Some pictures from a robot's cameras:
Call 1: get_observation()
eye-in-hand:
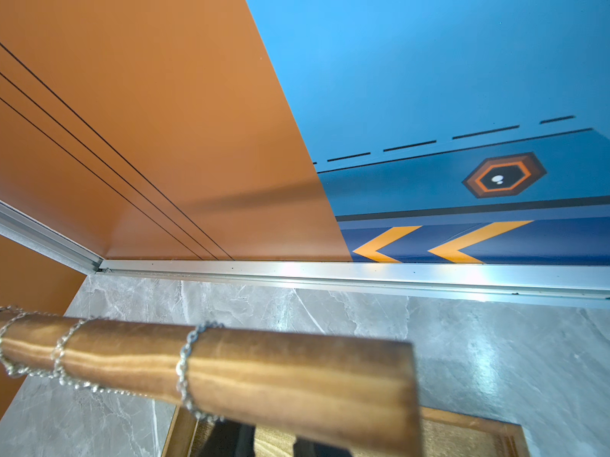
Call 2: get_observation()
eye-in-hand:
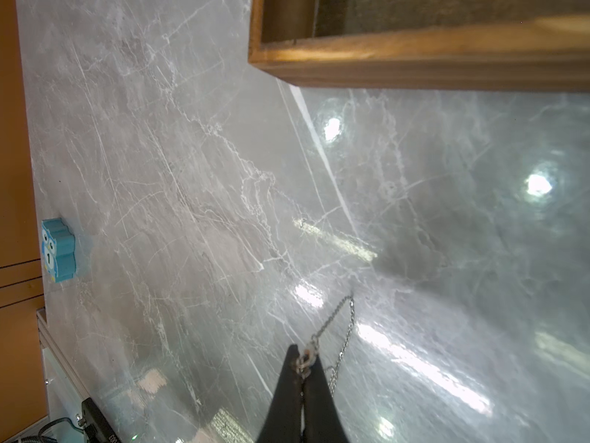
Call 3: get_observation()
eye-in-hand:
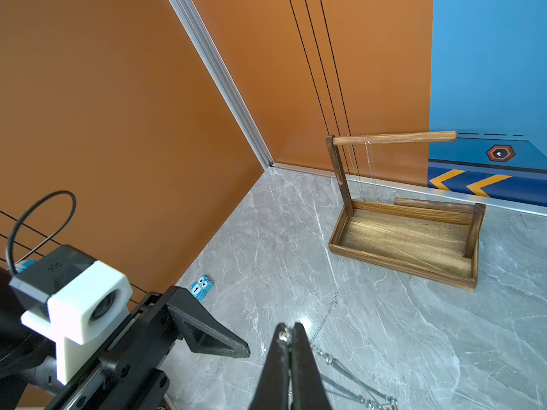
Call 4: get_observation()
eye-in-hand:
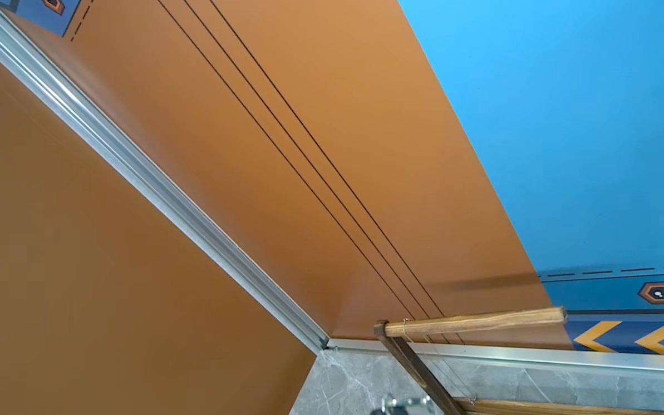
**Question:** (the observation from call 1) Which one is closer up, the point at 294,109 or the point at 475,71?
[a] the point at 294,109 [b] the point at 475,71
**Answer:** b

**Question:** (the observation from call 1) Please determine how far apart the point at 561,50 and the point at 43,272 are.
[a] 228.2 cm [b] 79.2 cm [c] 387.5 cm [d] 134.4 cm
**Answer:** b

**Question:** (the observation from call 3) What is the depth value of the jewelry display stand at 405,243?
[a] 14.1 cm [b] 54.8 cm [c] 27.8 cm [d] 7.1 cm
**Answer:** b

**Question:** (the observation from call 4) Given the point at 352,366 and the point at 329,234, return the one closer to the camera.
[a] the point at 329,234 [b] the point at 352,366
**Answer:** a

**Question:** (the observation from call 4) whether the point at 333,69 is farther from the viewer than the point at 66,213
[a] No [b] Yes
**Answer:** a

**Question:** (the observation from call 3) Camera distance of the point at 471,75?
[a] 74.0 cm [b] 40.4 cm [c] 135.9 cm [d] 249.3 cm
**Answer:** b

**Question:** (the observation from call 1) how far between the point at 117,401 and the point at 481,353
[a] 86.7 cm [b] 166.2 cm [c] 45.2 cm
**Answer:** c

